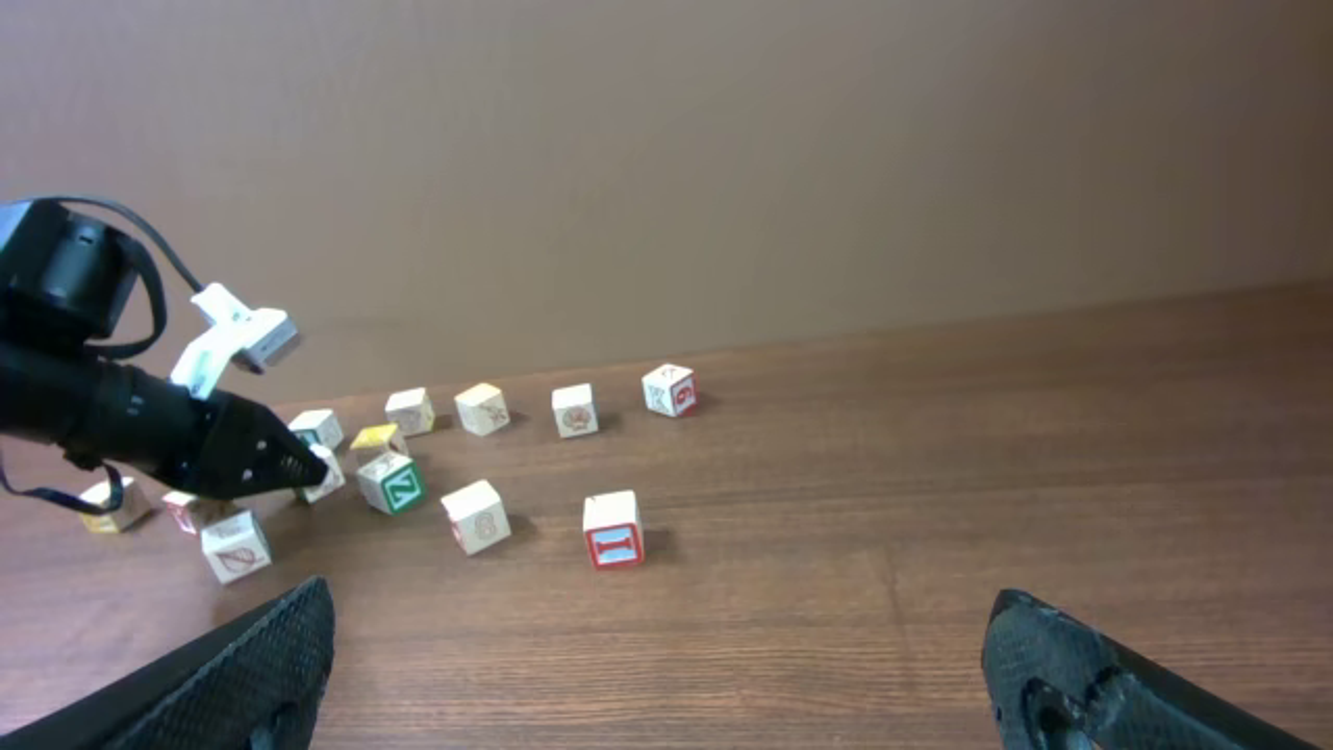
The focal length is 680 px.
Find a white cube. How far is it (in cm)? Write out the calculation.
Location: (473, 507)
Endpoints: (464, 487), (490, 544)
Apparent span = √((490 - 464)² + (544 - 487)²) = 63 px
Actual span ≈ 3.9 cm
Distance = focal length × actual span / apparent span = 680 × 3.9 / 63 = 42.1 cm
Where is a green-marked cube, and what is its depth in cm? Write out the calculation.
Location: (390, 482)
Endpoints: (378, 457), (404, 509)
Apparent span = √((404 - 378)² + (509 - 457)²) = 58 px
Actual span ≈ 4.1 cm
Distance = focal length × actual span / apparent span = 680 × 4.1 / 58 = 48.1 cm
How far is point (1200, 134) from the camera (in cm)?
53.0
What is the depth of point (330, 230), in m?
0.610
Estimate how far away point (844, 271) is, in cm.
59.8
